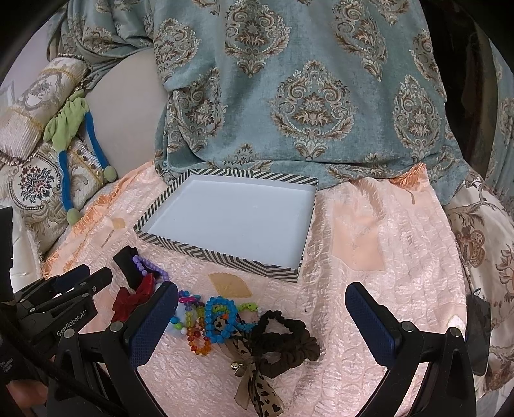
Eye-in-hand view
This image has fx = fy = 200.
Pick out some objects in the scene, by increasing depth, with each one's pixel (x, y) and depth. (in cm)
- black scrunchie: [298, 346]; 18.6 cm
- blue beaded bracelet: [216, 335]; 20.7 cm
- orange beaded bracelet: [195, 330]; 21.7 cm
- blue beaded bracelet: [244, 327]; 21.9 cm
- red hair bow: [125, 303]; 23.4 cm
- green beaded bracelet: [252, 307]; 24.3 cm
- black scrunchie: [123, 258]; 29.5 cm
- purple beaded bracelet: [142, 263]; 30.0 cm

